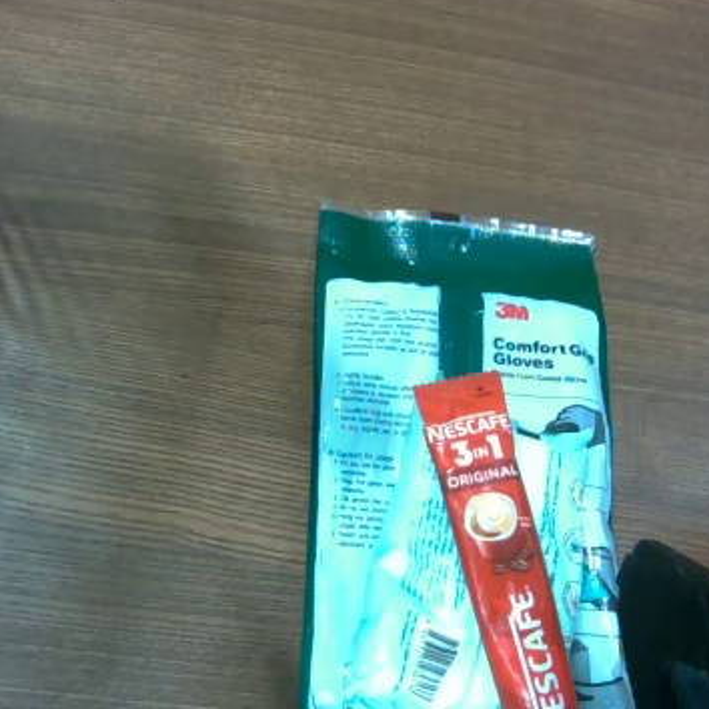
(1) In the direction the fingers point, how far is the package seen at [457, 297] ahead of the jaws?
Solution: Something like 8.0 inches.
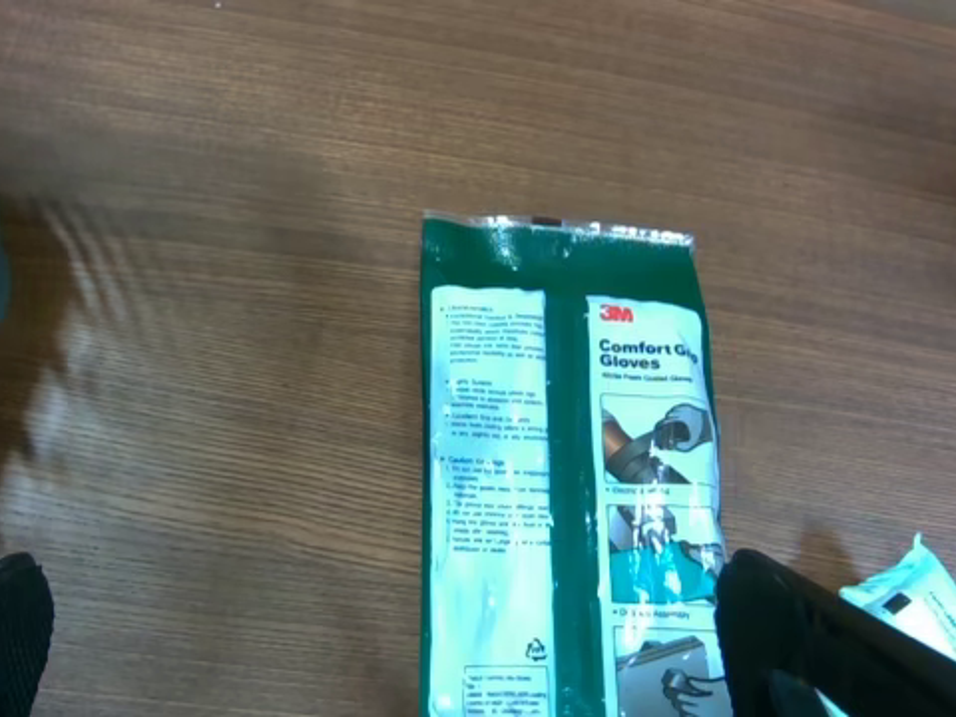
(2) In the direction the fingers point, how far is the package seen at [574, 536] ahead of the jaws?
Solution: Something like 5.2 inches.
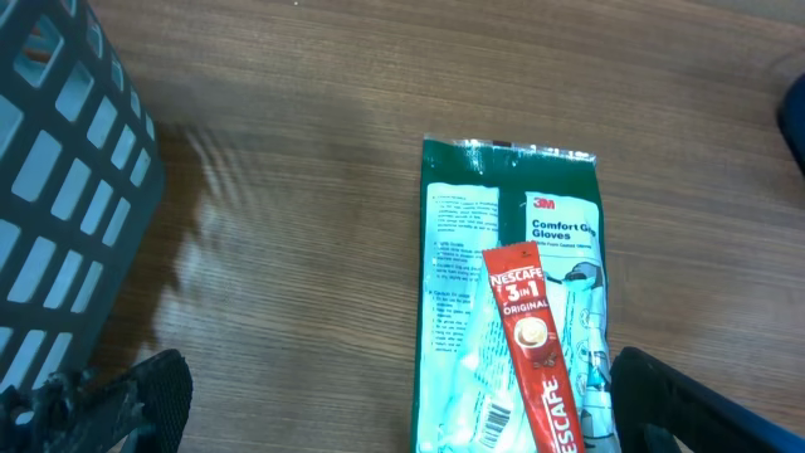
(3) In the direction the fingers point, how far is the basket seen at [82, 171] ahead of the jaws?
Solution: Something like 4.0 inches.
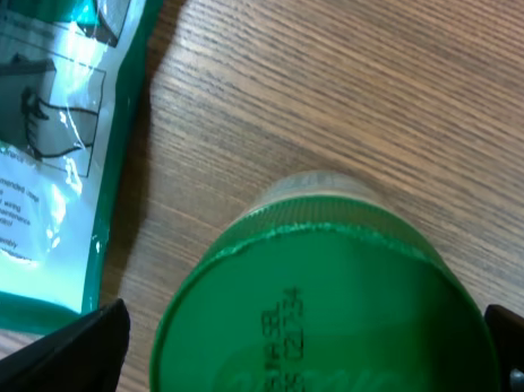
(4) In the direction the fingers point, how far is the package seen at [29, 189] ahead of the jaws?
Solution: Something like 2.0 inches.
